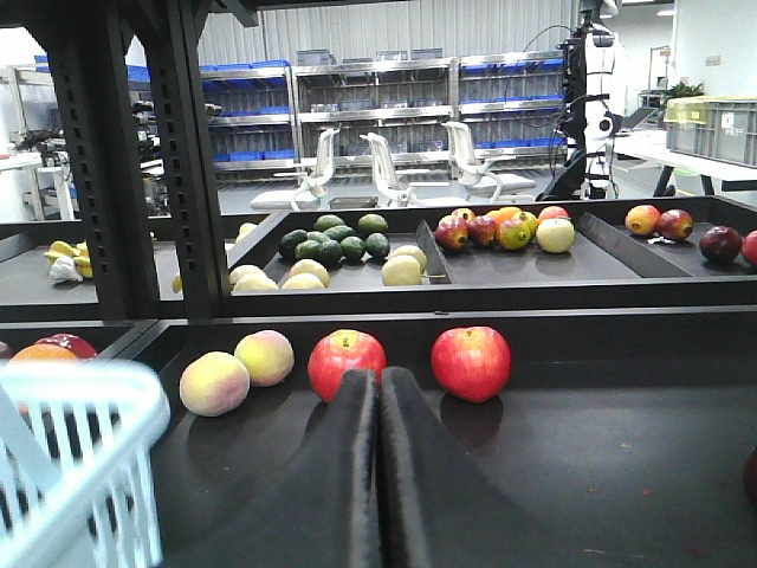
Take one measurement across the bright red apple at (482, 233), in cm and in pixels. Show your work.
Actual size ~ 7.6 cm
Opposite edges: (482, 215), (482, 246)
Apparent size = 246 - 215 = 31 px
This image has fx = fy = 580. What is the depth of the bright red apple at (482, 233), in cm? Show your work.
Depth = focal length * actual size / apparent size = 580 * 7.6 / 31 = 142.2 cm
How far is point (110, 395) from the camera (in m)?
0.384
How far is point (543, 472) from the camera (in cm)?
58.5
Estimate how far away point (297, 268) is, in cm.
109.7
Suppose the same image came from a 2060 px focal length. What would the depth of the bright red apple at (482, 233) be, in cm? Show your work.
Depth = focal length * actual size / apparent size = 2060 * 7.6 / 31 = 505.0 cm
